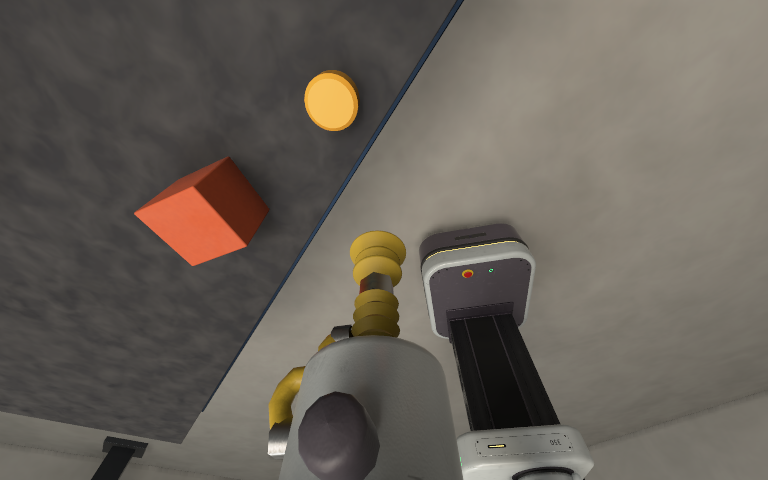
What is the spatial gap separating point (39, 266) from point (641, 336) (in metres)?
2.789

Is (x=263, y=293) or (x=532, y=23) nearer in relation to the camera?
(x=263, y=293)

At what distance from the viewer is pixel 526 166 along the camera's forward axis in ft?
3.863

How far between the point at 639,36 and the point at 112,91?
1.365 metres

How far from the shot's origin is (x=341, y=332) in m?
0.091

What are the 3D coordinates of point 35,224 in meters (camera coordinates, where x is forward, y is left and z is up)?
(0.391, 0.484, 0.022)

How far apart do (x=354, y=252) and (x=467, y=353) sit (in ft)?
4.169

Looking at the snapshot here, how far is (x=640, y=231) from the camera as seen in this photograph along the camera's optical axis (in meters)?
1.380

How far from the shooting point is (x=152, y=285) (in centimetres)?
46.5

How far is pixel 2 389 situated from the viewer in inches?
27.02

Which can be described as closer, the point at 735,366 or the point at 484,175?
the point at 484,175

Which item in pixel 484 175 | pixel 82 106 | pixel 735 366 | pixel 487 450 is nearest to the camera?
pixel 82 106

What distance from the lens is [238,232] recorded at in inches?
12.04

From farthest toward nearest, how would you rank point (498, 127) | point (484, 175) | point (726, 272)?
point (726, 272) → point (484, 175) → point (498, 127)

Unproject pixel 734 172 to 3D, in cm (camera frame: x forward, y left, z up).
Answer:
(119.3, -148.7, 28.6)

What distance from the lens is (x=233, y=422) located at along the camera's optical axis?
9.197ft

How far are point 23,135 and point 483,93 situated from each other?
111.0 cm

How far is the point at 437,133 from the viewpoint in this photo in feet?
3.596

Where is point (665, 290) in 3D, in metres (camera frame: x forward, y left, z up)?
(1.635, -1.637, -0.294)

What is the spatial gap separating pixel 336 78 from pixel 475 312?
1298 millimetres

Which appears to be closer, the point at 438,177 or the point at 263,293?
the point at 263,293

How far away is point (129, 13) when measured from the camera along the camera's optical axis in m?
0.252

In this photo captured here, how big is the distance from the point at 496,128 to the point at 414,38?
0.947m
